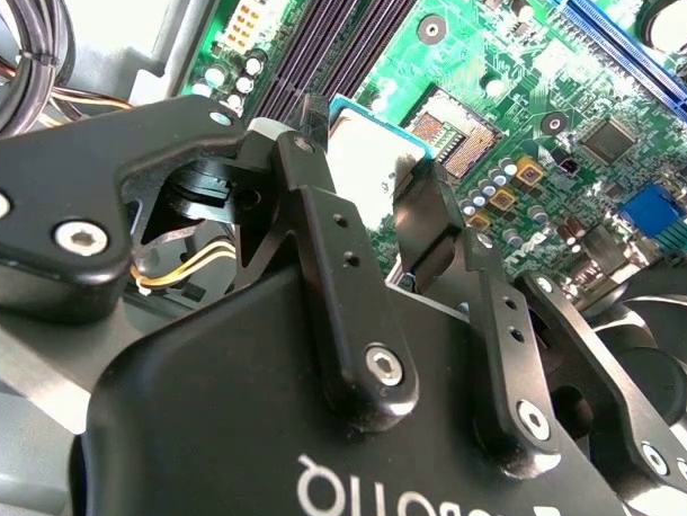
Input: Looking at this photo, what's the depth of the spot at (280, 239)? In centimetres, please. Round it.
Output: 10cm or so.
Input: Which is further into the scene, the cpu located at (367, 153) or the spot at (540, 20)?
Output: Looks like the spot at (540, 20).
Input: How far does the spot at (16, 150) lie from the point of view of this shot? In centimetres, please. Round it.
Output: The spot at (16, 150) sits about 7cm away.
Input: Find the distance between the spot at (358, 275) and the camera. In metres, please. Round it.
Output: It's roughly 0.08m from the lens.
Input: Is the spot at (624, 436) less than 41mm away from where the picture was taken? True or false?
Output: False
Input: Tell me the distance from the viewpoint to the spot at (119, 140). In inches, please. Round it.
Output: Close to 3in.
